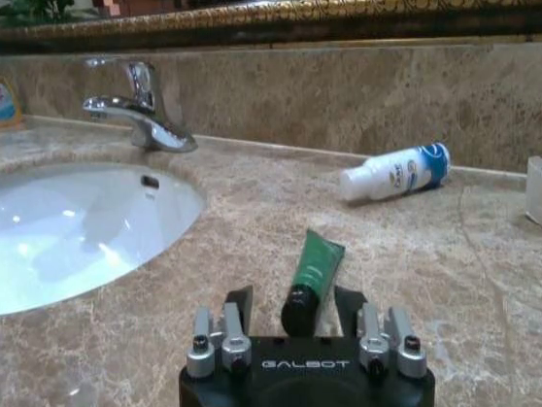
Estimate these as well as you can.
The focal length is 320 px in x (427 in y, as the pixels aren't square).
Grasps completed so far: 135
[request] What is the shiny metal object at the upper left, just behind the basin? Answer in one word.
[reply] Faucet
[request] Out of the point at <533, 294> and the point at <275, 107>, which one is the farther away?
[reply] The point at <275, 107>
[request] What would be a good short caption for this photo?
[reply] Robot gripper at a bathroom counter
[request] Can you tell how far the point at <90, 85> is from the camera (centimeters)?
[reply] 77.6cm
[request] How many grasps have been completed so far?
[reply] 135 grasps
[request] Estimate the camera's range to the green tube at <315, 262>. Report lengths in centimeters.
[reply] 24.0cm
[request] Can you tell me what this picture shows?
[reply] A black gripper reaches toward a small green tube with a black cap on a brown marble counter, with a white sink, a chrome faucet and a white and blue bottle lying nearby.
